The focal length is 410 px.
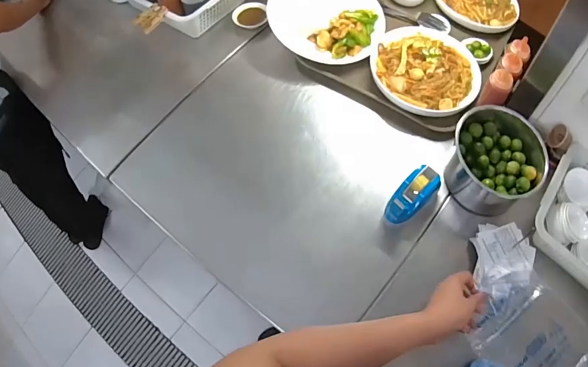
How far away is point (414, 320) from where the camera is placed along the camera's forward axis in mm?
487

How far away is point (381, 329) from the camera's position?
0.467 m

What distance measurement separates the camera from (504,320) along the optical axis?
0.545 m

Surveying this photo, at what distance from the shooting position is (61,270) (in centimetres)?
160.0

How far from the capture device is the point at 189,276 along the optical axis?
1.490 meters

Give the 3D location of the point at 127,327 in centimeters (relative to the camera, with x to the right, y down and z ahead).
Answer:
(-68.9, 57.7, 149.8)

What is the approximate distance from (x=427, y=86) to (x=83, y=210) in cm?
137.4

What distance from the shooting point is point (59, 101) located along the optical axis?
0.923 metres

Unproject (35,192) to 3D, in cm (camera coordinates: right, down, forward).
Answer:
(-108.3, 1.2, 146.7)

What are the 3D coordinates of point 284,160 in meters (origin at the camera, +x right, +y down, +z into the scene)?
(-0.018, -0.044, 0.801)

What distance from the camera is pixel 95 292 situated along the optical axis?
1555mm

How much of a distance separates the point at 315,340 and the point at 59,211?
1.501 metres

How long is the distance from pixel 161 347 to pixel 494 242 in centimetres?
132.1

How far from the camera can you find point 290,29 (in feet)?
2.773

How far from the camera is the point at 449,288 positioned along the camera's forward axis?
0.542 meters
